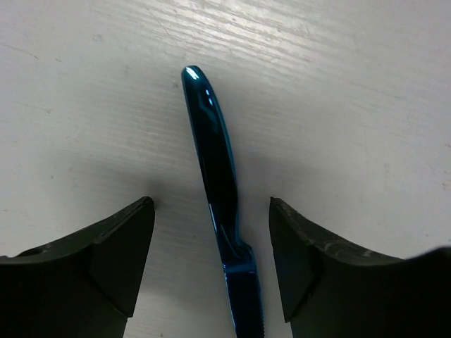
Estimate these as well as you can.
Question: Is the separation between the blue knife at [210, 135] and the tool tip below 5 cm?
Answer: Yes

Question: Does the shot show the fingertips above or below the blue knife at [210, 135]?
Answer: Below

